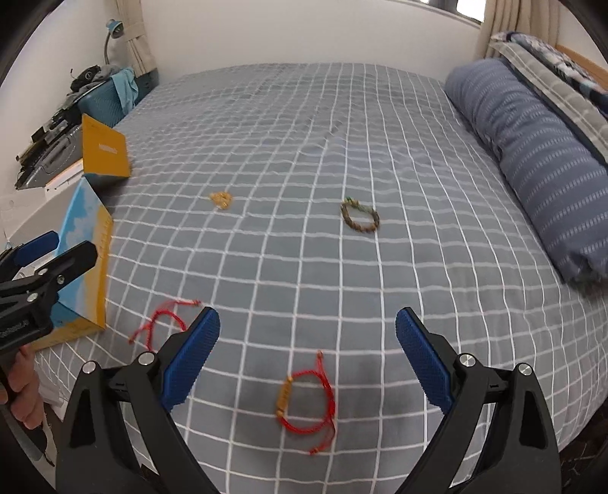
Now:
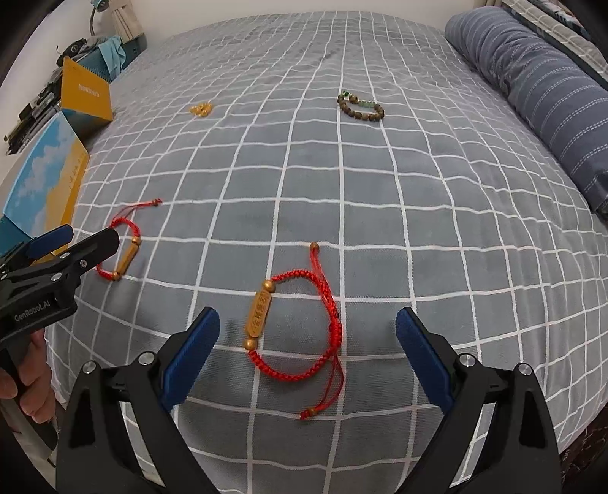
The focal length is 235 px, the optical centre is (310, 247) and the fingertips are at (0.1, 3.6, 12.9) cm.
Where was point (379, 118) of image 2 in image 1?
[374, 228]
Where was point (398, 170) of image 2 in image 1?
[384, 286]
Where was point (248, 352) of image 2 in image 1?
[278, 417]
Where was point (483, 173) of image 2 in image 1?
[457, 276]
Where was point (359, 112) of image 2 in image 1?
[358, 222]
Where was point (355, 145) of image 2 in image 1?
[353, 263]
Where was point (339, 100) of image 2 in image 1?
[342, 208]
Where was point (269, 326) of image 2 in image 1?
[291, 402]
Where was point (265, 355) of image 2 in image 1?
[288, 418]
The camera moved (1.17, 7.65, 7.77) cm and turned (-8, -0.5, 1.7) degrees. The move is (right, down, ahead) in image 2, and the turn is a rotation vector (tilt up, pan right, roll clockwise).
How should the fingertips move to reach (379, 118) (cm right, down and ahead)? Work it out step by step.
In image 1: (374, 228)
Lens distortion: too large to triangulate
Depth ≈ 23.3 cm
Right of the camera ≈ 8.0 cm
Down from the camera ≈ -14.9 cm
From the fingertips = (right, down, depth) − fingertips = (8.0, -14.9, 23.3) − (0.1, 3.6, 12.9) = (7.9, -18.5, 10.4) cm
Would closing now pinch that exact spot? no
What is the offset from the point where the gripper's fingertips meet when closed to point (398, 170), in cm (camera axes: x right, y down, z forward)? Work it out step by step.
In image 1: (384, 286)
Lens distortion: too large to triangulate
Depth ≈ 19.4 cm
Right of the camera ≈ 8.0 cm
Down from the camera ≈ -7.0 cm
From the fingertips = (right, down, depth) − fingertips = (8.0, -7.0, 19.4) − (0.1, 3.6, 12.9) = (7.9, -10.6, 6.5) cm
Would closing now pinch that exact spot? no
